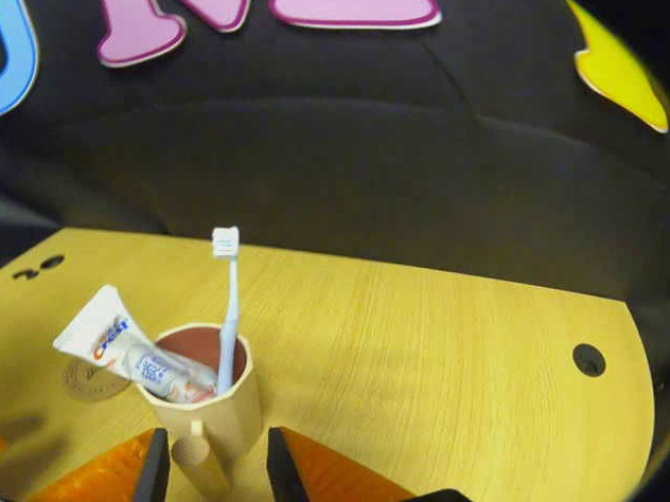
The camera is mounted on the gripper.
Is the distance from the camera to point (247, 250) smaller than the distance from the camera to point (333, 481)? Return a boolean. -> False
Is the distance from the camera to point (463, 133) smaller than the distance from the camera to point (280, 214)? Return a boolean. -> True
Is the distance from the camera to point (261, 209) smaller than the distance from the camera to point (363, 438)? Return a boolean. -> False
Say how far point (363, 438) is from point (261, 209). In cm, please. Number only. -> 33.0
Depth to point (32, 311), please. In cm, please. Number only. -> 33.9
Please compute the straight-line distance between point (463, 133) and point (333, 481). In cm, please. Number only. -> 33.6
